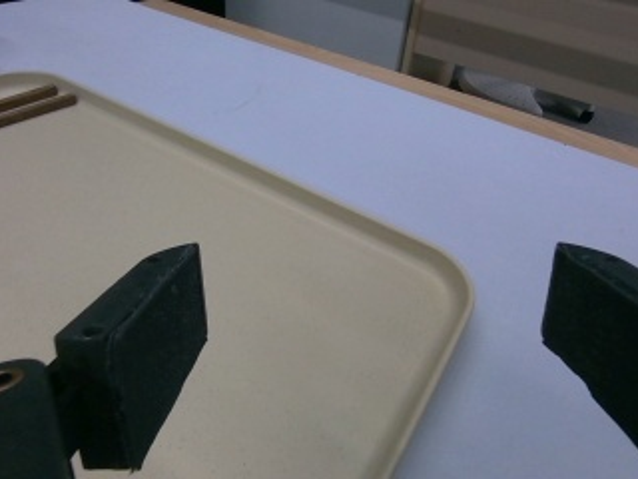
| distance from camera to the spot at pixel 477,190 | 29.0 cm |
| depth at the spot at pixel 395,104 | 38.5 cm |
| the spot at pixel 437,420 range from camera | 16.6 cm |
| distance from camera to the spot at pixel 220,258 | 22.3 cm |
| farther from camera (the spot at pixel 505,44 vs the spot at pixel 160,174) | The spot at pixel 505,44 |
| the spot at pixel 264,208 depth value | 25.6 cm |
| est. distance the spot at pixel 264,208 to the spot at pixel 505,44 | 129.5 cm |
